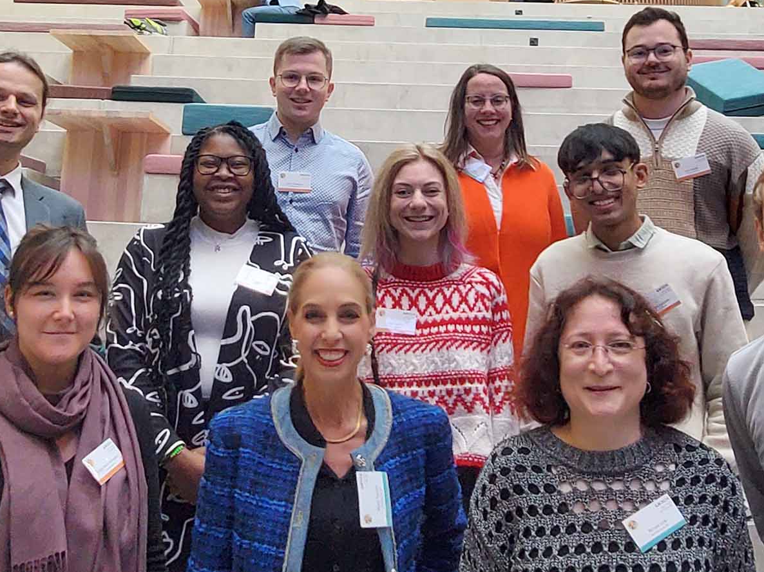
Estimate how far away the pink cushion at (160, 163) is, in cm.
309.6
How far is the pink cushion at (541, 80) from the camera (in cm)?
427.0
